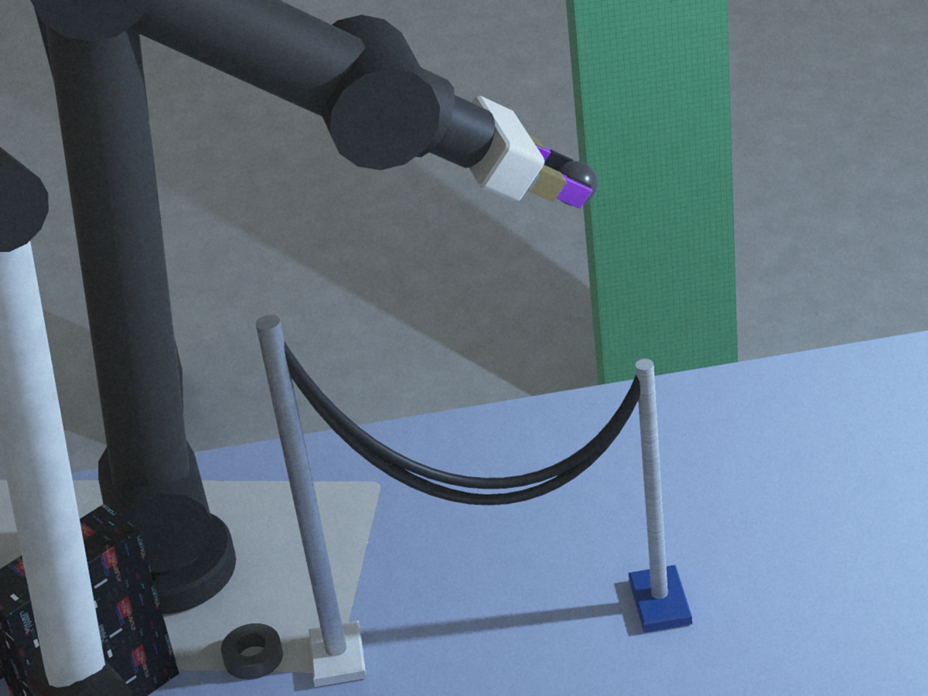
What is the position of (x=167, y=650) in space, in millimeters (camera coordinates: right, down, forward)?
(-304, 311, 2019)

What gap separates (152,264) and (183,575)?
0.388m

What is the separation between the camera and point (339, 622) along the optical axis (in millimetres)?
2001

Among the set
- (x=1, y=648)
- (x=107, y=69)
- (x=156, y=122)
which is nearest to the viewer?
(x=107, y=69)

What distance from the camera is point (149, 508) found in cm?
203.8

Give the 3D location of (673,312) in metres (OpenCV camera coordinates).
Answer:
(0.359, -0.060, 3.376)

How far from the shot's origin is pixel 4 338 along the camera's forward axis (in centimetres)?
154.2

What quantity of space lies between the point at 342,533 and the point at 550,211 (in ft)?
6.669

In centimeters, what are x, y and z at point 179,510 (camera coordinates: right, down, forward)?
(-29.6, 16.9, 205.0)

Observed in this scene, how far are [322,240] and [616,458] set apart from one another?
6.534ft

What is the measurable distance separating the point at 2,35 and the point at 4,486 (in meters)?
2.978

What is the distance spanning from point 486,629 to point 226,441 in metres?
1.663

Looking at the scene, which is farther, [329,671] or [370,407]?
[370,407]

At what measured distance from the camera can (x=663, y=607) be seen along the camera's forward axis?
2.026m

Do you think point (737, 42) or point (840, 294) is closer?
point (840, 294)

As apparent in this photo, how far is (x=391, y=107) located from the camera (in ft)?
6.036

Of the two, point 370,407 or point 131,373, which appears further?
point 370,407

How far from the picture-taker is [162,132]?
4576 millimetres

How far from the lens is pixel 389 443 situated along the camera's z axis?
2307 mm

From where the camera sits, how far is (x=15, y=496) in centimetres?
163.8

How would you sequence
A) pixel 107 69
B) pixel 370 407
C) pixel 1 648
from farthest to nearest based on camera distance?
pixel 370 407, pixel 1 648, pixel 107 69

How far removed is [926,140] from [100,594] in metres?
2.732

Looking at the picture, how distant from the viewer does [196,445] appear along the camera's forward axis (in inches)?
143.42
